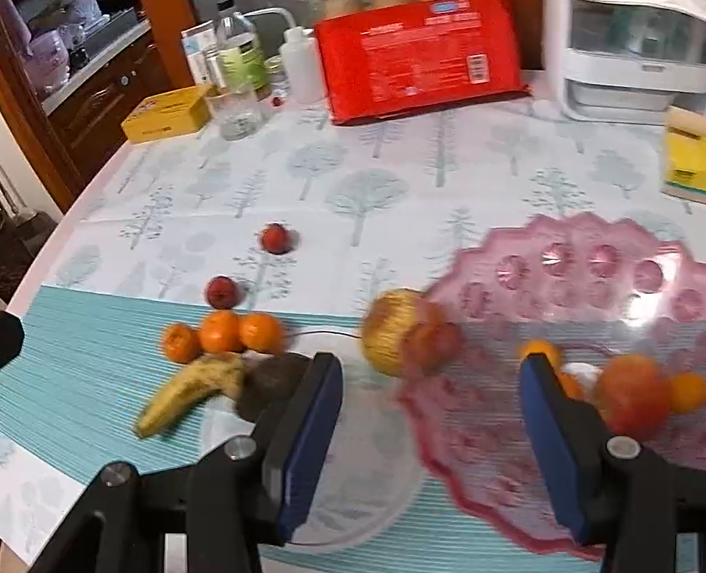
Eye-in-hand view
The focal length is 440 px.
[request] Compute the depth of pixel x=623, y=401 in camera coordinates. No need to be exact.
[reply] 10 in
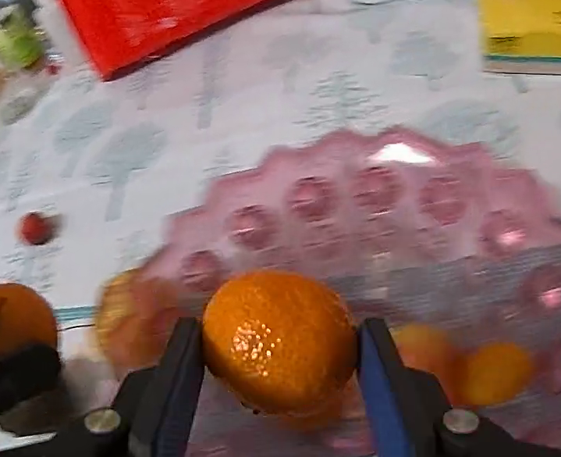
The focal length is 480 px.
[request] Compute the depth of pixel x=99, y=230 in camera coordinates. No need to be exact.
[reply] 17 in
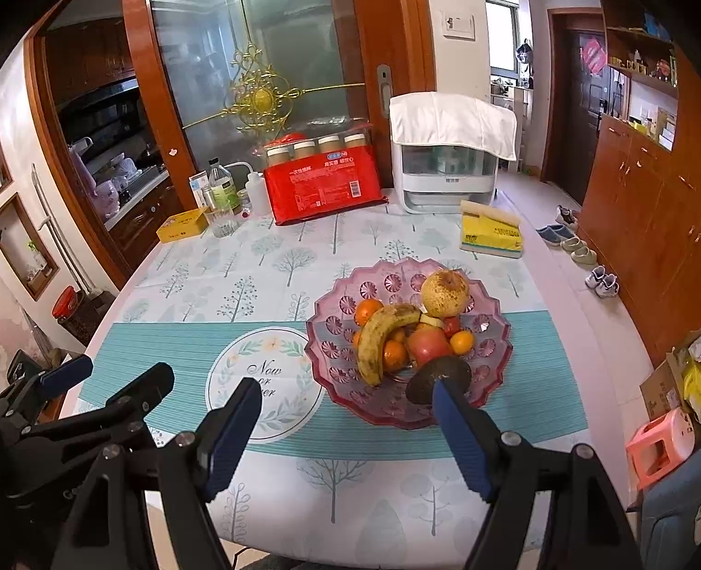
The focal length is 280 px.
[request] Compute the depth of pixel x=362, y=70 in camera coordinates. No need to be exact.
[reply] 24 in
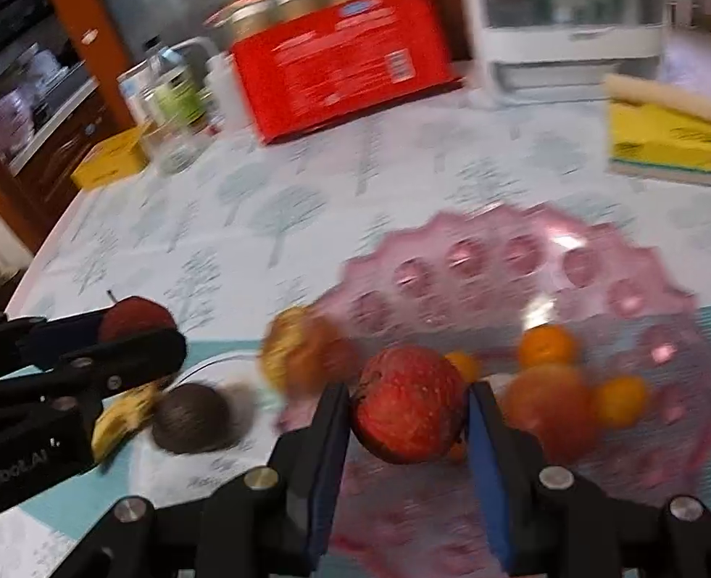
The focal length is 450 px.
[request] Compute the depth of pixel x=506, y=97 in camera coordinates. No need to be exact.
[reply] 20 in
